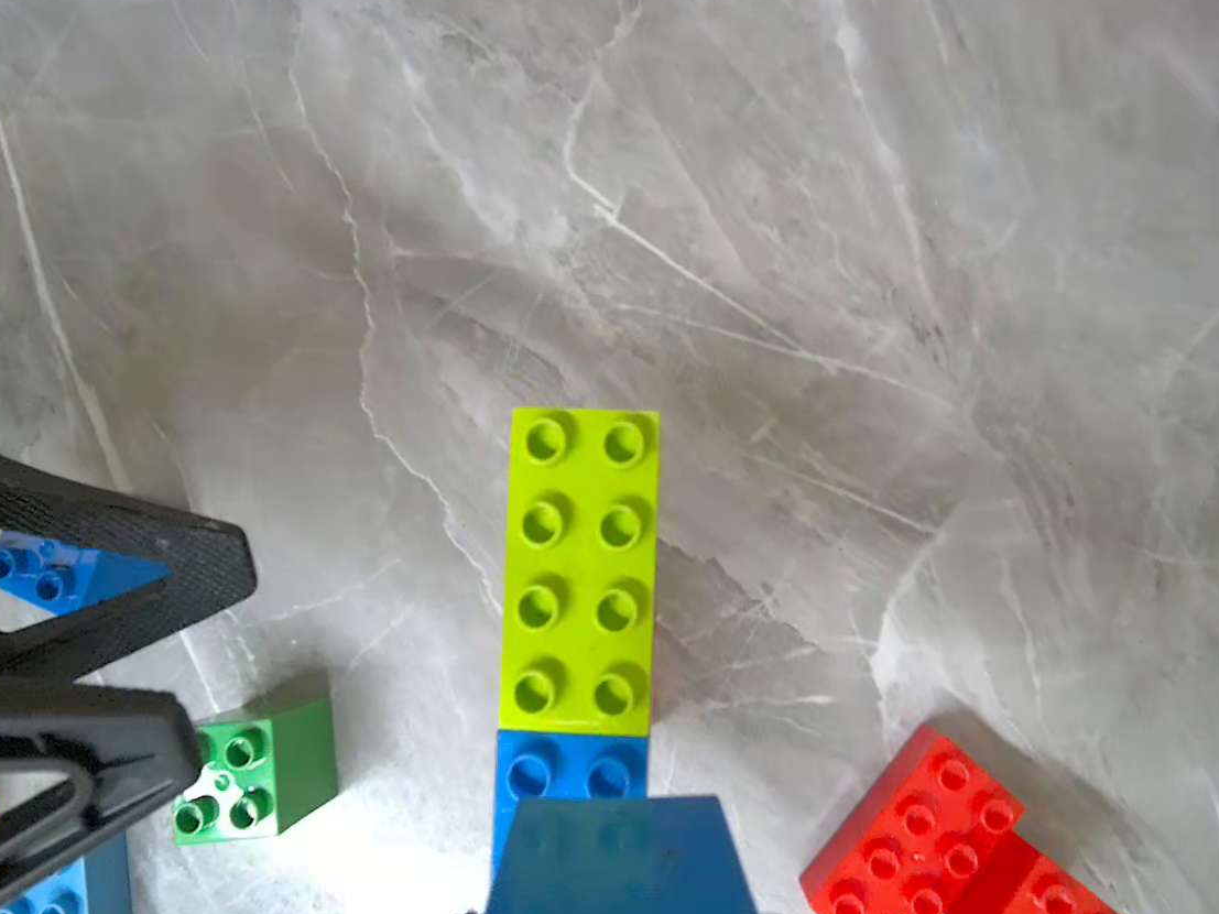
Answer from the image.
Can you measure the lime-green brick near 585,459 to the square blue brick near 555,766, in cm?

About 6.0 cm.

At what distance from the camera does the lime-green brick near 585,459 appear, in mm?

I'd estimate 155 mm.

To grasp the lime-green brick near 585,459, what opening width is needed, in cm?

It measures about 3.1 cm.

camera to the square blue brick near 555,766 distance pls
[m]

Looks like 0.153 m.

